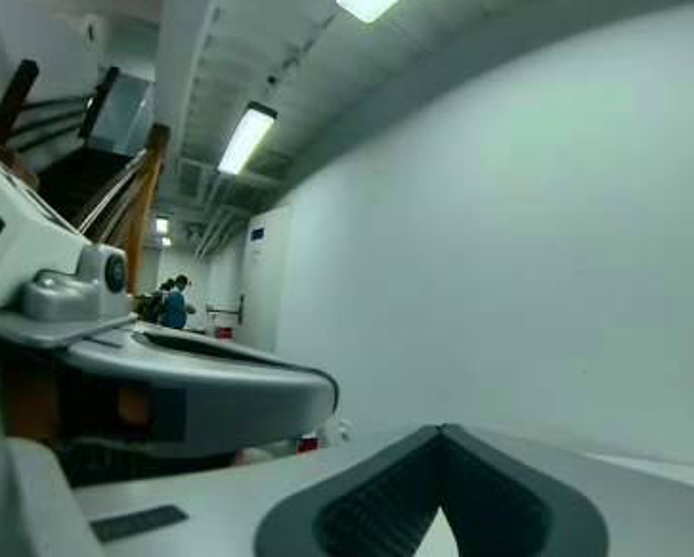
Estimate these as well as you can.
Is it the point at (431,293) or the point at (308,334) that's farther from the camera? point at (308,334)
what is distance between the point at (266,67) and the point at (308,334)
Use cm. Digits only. 185
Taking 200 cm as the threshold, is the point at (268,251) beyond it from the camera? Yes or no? yes
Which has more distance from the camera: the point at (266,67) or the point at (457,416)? point at (266,67)
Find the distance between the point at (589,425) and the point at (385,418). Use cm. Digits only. 91
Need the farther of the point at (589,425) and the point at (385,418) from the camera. point at (385,418)
